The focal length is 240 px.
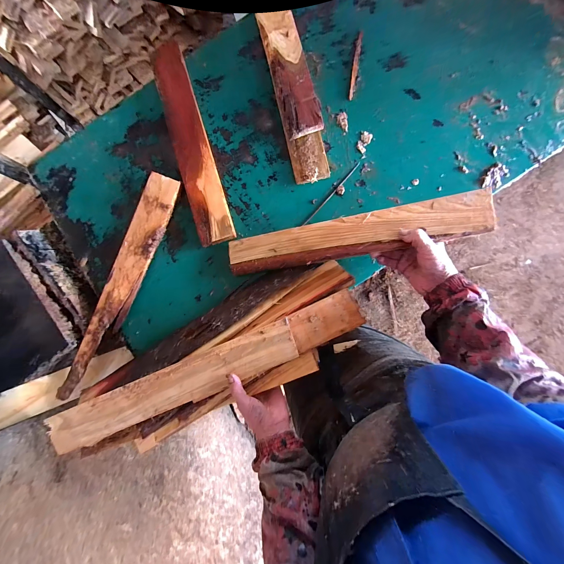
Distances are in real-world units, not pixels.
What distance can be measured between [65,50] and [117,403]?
133.9 cm

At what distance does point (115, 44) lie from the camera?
1045 millimetres

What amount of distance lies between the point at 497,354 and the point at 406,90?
55.7 centimetres

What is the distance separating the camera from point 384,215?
425mm

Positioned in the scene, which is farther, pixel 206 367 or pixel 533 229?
pixel 533 229

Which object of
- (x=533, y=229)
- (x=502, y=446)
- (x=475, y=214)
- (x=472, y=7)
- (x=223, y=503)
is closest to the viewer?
(x=502, y=446)

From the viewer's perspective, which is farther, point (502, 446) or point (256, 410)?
point (256, 410)

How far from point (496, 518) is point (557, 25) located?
3.056ft

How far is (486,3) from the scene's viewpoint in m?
0.55

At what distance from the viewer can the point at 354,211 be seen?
51.6cm

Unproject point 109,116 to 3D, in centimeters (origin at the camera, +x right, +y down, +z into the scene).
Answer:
(-41.0, -39.3, 58.2)

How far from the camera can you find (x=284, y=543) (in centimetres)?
33.1

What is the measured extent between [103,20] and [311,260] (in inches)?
52.25

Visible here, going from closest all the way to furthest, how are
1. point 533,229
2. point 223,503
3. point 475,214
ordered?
point 475,214 → point 223,503 → point 533,229

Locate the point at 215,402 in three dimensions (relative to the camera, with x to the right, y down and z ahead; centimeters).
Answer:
(-12.3, 22.2, 45.2)

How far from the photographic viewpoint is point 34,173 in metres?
0.58

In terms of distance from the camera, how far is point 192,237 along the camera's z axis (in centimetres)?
53.7

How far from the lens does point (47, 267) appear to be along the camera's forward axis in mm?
542

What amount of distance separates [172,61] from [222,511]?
1.23 metres

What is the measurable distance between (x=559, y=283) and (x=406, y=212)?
156.7 cm

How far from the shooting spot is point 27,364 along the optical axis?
1.727 feet

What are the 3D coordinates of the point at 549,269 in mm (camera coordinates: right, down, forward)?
(1453, -66, 1330)

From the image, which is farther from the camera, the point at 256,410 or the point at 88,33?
the point at 88,33
